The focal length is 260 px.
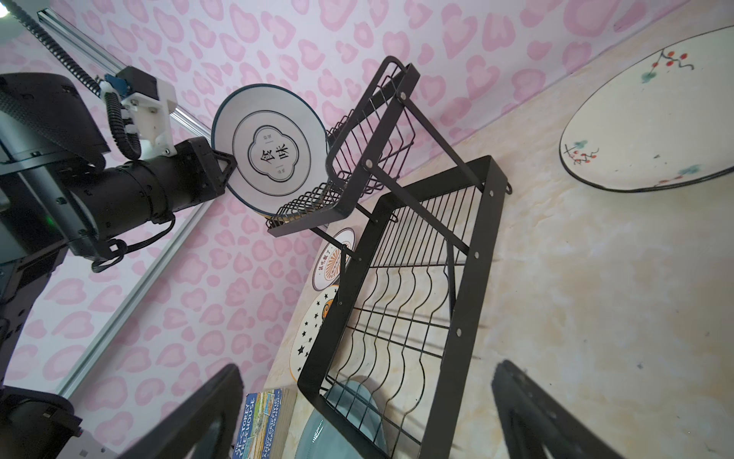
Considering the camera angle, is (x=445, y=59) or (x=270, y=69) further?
(x=270, y=69)

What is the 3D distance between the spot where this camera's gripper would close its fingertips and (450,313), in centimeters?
23.9

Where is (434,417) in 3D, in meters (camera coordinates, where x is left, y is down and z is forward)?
(-0.071, 0.180, 0.264)

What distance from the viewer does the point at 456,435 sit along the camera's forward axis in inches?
11.47

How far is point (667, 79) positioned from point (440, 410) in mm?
450

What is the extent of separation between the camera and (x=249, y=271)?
86.5 centimetres

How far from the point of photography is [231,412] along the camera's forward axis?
0.292ft

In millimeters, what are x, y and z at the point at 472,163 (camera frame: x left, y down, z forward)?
(-173, -101, 413)

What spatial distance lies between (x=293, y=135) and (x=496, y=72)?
1.354 ft

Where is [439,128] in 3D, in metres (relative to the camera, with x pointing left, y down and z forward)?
(-0.183, -0.236, 0.631)

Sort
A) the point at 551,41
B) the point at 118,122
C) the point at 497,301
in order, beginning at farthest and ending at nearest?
the point at 551,41
the point at 497,301
the point at 118,122

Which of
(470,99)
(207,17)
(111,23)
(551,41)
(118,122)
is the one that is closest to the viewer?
(118,122)

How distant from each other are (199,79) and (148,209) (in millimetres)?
663

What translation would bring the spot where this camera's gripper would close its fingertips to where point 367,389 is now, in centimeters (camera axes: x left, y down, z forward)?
(-0.6, 17.9, 30.2)

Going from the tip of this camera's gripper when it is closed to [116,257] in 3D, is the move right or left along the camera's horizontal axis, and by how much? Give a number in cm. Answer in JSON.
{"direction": "left", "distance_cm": 23.9}

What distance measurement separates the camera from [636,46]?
0.374 metres

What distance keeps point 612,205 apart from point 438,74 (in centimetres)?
39.7

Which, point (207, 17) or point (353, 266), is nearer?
point (353, 266)

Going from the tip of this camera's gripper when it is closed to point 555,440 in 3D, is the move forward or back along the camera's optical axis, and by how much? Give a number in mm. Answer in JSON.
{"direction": "back", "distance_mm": 35}

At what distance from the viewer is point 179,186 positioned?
28.3cm

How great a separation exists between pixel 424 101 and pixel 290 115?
0.320 m

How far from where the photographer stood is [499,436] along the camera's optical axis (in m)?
0.261

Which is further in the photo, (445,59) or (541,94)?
(445,59)

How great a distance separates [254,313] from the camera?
83.8 centimetres

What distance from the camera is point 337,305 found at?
0.512m

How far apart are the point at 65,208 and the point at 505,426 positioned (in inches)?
12.84

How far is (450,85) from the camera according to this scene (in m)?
0.550
